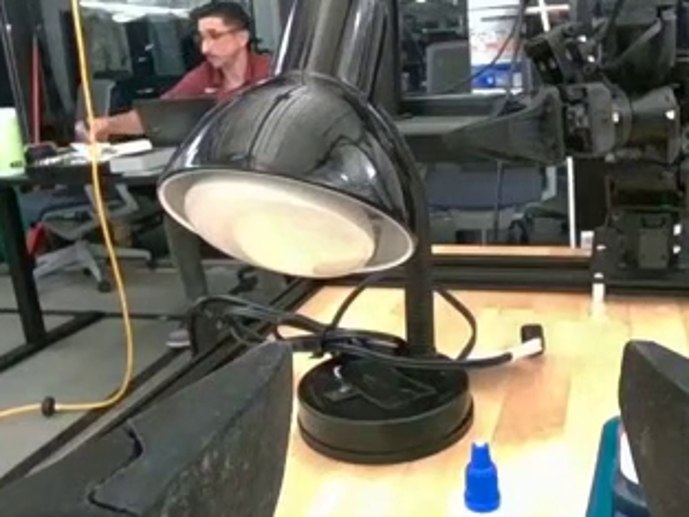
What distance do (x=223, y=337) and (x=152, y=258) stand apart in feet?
9.941

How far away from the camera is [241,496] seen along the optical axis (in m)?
0.082

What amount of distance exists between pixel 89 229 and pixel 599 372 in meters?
3.354

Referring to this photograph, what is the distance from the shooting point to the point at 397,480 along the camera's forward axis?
46.2 centimetres

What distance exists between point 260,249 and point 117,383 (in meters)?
2.206

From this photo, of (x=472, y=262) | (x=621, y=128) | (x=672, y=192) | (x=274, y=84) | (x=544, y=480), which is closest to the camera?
(x=274, y=84)

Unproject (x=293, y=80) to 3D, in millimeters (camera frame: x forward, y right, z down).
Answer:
(355, -24, -88)

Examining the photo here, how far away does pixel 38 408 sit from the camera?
2297 millimetres

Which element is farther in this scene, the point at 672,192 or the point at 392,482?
the point at 672,192

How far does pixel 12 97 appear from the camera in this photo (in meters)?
3.620

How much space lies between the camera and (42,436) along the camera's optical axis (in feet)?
6.938

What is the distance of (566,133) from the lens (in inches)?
22.52

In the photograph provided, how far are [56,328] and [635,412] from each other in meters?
3.061

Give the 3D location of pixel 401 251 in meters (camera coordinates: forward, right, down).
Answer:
(0.365, 0.030, -0.003)

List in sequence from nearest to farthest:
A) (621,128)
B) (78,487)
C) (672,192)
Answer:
(78,487), (621,128), (672,192)

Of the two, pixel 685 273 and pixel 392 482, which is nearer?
pixel 392 482

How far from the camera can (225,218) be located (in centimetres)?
35.3

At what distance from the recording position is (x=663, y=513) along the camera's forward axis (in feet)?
0.294

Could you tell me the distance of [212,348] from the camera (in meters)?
0.658

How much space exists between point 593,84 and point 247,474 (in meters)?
0.531

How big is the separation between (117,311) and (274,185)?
2907mm

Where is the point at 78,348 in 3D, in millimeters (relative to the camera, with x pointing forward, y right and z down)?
(2734, -985, 335)

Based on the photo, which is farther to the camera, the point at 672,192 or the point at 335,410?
the point at 672,192
